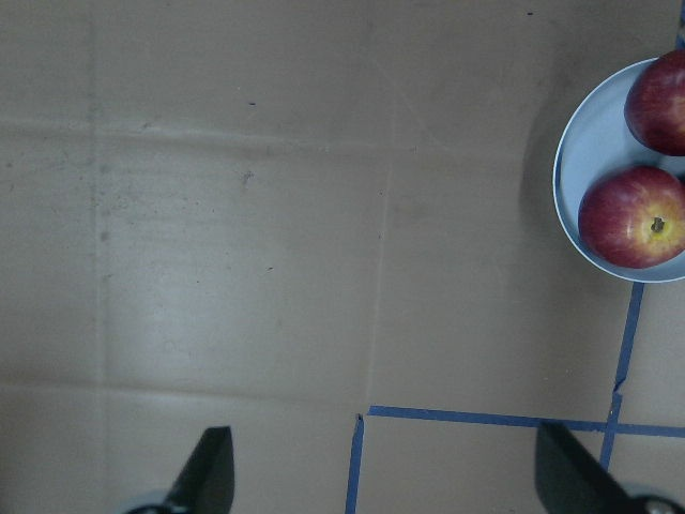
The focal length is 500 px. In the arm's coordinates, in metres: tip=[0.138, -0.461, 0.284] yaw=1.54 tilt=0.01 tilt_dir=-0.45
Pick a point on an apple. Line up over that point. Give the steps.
Apple: at (632, 214)
Going straight down, the gripper lands at: (362, 287)
Error right in the image ≈ 0.197 m
Error up in the image ≈ 0.061 m
Image right, in the arm's axes = (cos(yaw), sin(yaw)) = (cos(1.54), sin(1.54)) = (0.031, 1.000)
Image up, in the arm's axes = (-sin(yaw), cos(yaw)) = (-1.000, 0.031)
Move = error right × image right + error up × image up = 0.197 × (0.031, 1.000) + 0.061 × (-1.000, 0.031) = (-0.055, 0.199) m
Goal = tip + move = (0.138, -0.461) + (-0.055, 0.199) = (0.083, -0.262) m
Length of the move = √((-0.055)² + 0.199²) = 0.206 m
Already lined up (within 0.02 m)? 0.206 ≥ 0.02, so no
